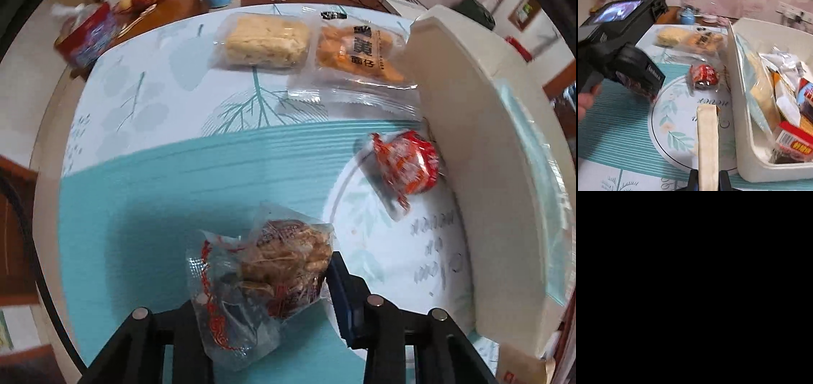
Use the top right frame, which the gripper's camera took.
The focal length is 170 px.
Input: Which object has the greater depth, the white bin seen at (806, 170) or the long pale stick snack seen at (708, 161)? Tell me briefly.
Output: The white bin lies farther out.
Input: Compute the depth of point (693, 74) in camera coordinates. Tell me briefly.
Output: Somewhere near 30.1 centimetres.
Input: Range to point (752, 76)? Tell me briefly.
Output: About 19.0 centimetres.
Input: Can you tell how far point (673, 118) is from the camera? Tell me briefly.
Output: Close to 26.7 centimetres.
